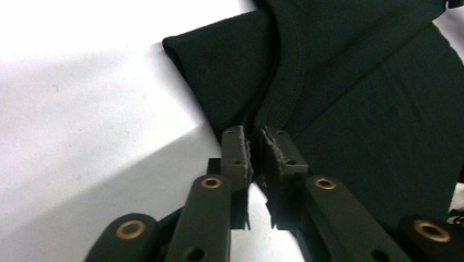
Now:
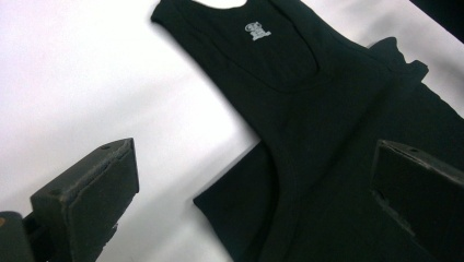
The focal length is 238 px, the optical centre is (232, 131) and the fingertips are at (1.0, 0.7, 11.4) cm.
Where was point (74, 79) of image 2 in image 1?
out of view
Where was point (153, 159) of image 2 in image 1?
out of view
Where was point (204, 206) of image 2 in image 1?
[175, 51]
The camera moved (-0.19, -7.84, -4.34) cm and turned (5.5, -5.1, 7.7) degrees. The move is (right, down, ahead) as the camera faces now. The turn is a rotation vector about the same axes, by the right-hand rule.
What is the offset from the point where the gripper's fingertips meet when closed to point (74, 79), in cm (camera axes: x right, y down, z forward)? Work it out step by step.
Match in image 1: out of view, so can't triangulate
Estimated depth ≈ 18.6 cm
Right of the camera = (x - centre x) × depth / focal length = (74 - 232) × 18.6 / 238 = -12.3 cm
Down from the camera = (y - centre y) × depth / focal length = (79 - 131) × 18.6 / 238 = -4.1 cm
From the fingertips = (right, down, depth) - fingertips = (-12.3, -4.1, 18.6) - (1.0, 0.7, 11.4) = (-13.3, -4.8, 7.2) cm
Between the fingers? no
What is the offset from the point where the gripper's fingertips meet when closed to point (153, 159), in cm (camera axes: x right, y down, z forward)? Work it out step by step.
Match in image 1: out of view, so can't triangulate
Estimated depth ≈ 17.8 cm
Right of the camera = (x - centre x) × depth / focal length = (153 - 232) × 17.8 / 238 = -5.9 cm
Down from the camera = (y - centre y) × depth / focal length = (159 - 131) × 17.8 / 238 = 2.1 cm
From the fingertips = (right, down, depth) - fingertips = (-5.9, 2.1, 17.8) - (1.0, 0.7, 11.4) = (-6.9, 1.4, 6.4) cm
Between the fingers? no
